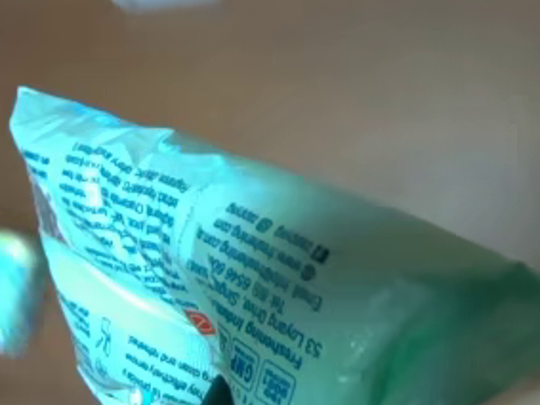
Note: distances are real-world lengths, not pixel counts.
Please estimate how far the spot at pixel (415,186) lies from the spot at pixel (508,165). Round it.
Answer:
6 cm
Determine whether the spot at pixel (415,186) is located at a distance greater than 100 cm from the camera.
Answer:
no
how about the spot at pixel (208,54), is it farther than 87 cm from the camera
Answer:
no
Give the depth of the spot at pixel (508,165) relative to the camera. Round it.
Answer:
40 cm
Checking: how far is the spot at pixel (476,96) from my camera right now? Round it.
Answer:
41 cm
